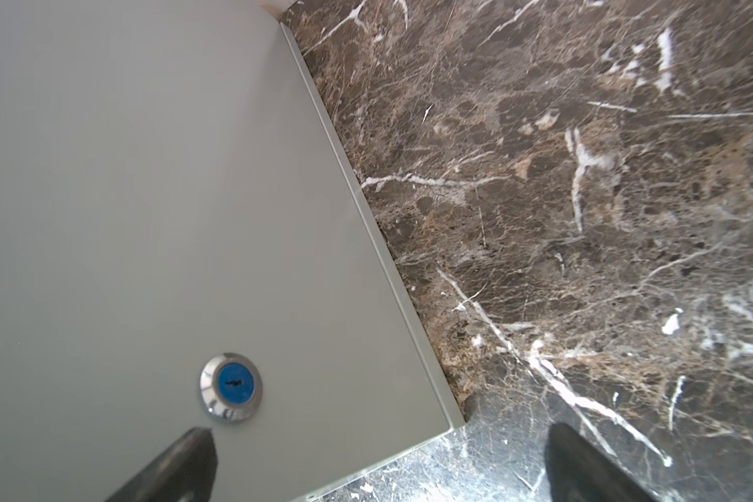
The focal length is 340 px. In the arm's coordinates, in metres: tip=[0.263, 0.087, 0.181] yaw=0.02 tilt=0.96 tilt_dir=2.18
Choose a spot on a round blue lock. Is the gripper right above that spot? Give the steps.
Round blue lock: at (234, 380)
Spot straight below the gripper: (538, 391)
Error right in the picture ≈ -0.074 m
Error up in the picture ≈ 0.013 m
Picture right, in the arm's axes = (cos(yaw), sin(yaw)) = (cos(0.02), sin(0.02)) = (1.000, 0.020)
Picture up, in the arm's axes = (-sin(yaw), cos(yaw)) = (-0.020, 1.000)
Move = error right · picture right + error up · picture up = -0.074 · (1.000, 0.020) + 0.013 · (-0.020, 1.000) = (-0.074, 0.012) m
Goal = tip + move = (0.263, 0.087) + (-0.074, 0.012) = (0.189, 0.099) m
Distance to move = √((-0.074)² + 0.012²) = 0.075 m
Lined up (within 0.02 m)? 0.075 ≥ 0.02, so no
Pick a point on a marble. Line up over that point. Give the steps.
Marble: at (598, 114)
Spot straight below the gripper: (538, 391)
Error right in the picture ≈ 0.061 m
Error up in the picture ≈ 0.168 m
Picture right, in the arm's axes = (cos(yaw), sin(yaw)) = (cos(0.02), sin(0.02)) = (1.000, 0.020)
Picture up, in the arm's axes = (-sin(yaw), cos(yaw)) = (-0.020, 1.000)
Move = error right · picture right + error up · picture up = 0.061 · (1.000, 0.020) + 0.168 · (-0.020, 1.000) = (0.058, 0.169) m
Goal = tip + move = (0.263, 0.087) + (0.058, 0.169) = (0.321, 0.256) m
Distance to move = √(0.058² + 0.169²) = 0.179 m
Lined up to begin with (within 0.02 m)? 0.179 ≥ 0.02, so no
